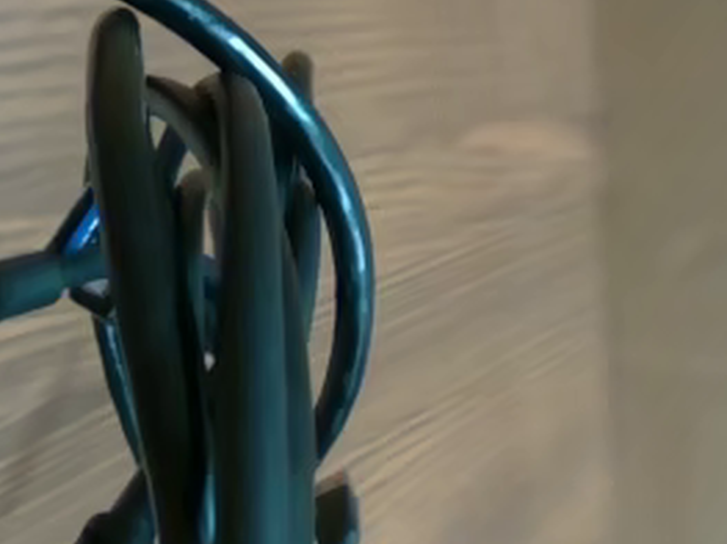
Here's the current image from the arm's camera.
Depth-wise, of the spot at 496,227 and the spot at 158,418, the nearer is the spot at 158,418.
In this image, the depth of the spot at 650,158 is roughly 776 mm.
As the crow flies, the spot at 67,4 to the spot at 487,481 is 449 mm.
Of the spot at 487,481 and the spot at 67,4, the one nearer the lens is the spot at 67,4.
Of the spot at 416,222 and the spot at 504,476, the lower depth value goes to the spot at 416,222.
Measured in 3D, the distance from the spot at 416,222 to the spot at 504,476 is 224 mm.
Between the spot at 496,227 and the spot at 650,158, the distance is 207 mm.
